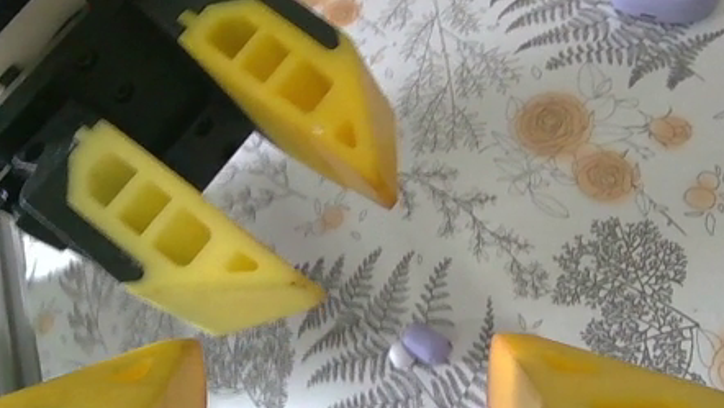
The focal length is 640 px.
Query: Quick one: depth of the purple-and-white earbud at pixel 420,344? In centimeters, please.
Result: 29.1
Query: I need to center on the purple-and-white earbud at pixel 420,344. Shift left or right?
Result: right
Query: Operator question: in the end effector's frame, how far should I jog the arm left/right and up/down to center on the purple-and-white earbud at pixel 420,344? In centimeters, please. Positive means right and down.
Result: [3.7, 14.2]
